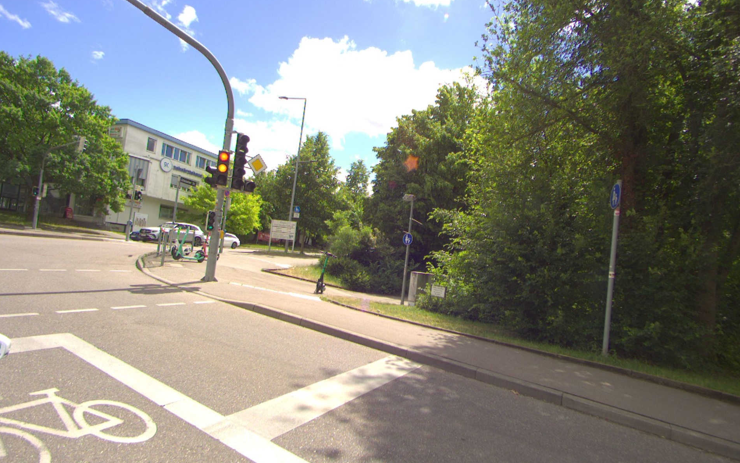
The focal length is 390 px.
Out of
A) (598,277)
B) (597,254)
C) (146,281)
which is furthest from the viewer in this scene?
(146,281)

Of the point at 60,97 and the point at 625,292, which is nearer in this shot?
the point at 625,292

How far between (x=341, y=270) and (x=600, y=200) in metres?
13.1

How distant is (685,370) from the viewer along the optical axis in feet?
22.5

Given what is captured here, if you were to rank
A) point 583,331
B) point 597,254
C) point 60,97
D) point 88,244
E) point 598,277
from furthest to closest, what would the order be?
1. point 60,97
2. point 88,244
3. point 597,254
4. point 583,331
5. point 598,277

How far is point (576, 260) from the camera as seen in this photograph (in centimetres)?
754

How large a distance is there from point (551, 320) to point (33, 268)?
1097 centimetres

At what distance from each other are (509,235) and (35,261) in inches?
449

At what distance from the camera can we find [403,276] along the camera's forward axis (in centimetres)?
2222

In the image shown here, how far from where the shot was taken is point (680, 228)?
25.6 feet

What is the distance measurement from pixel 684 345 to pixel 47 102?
124 feet

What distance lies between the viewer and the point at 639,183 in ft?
28.7

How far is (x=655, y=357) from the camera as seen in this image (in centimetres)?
724

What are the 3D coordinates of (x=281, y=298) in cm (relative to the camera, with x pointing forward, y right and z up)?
(873, -201, -146)

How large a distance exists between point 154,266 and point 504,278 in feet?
31.0

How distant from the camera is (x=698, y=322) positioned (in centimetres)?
786

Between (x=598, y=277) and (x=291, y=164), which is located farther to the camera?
(x=291, y=164)

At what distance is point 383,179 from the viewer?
2763 cm

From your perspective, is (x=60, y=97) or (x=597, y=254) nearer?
(x=597, y=254)

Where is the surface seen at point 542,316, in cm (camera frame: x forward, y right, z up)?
(785, 354, -168)

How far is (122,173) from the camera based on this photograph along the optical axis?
3253 centimetres

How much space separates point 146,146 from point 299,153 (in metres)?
23.5

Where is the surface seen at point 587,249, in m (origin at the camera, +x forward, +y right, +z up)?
(7.46, 4.22, -0.35)
